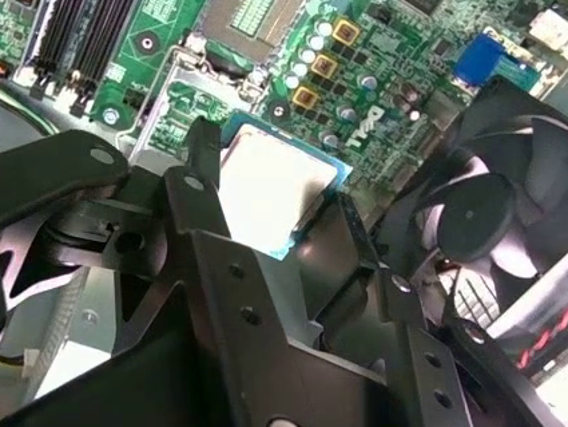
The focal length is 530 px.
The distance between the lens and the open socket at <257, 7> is 24.9 centimeters.
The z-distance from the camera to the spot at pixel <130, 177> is 11.1 centimeters.
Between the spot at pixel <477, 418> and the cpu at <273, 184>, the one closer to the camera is the spot at pixel <477, 418>.
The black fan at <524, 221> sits 19.5 centimeters from the camera.
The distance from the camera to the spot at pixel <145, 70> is 26.0 centimeters.
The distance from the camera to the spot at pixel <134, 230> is 10.6 centimeters.
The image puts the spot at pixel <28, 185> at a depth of 8.5 centimeters.
